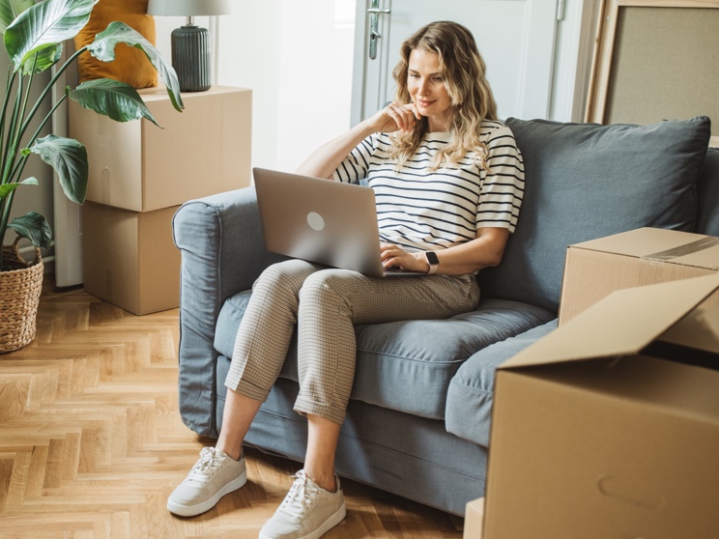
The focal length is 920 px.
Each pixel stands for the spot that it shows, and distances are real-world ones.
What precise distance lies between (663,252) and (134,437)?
1383 millimetres

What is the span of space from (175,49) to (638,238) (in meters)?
2.09

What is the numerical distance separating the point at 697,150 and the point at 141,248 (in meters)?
1.90

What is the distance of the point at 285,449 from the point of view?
6.96 ft

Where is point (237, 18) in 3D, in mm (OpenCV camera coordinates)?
(-569, -1167, 4266)

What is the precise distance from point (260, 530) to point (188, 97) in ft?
5.86

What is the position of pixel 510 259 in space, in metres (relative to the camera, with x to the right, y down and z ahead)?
(0.37, -0.02, 2.25)

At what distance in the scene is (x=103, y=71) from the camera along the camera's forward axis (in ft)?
10.2

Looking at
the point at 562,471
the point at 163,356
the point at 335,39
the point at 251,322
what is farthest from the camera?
the point at 335,39

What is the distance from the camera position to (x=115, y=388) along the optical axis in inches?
102

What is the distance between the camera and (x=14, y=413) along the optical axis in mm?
2391

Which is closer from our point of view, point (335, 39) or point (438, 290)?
point (438, 290)

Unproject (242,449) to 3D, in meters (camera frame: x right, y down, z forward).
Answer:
(-0.27, 0.41, 2.08)

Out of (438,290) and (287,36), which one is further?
(287,36)

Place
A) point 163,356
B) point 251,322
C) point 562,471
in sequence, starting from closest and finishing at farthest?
1. point 562,471
2. point 251,322
3. point 163,356

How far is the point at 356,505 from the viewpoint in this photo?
2.04 metres

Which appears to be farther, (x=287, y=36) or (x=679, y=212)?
(x=287, y=36)

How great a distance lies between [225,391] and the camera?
221 centimetres

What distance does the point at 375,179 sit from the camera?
91.8 inches

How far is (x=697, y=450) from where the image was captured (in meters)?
0.69

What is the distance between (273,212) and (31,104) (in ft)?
5.45

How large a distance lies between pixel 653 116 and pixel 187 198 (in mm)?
1740

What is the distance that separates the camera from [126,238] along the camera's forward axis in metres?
3.24
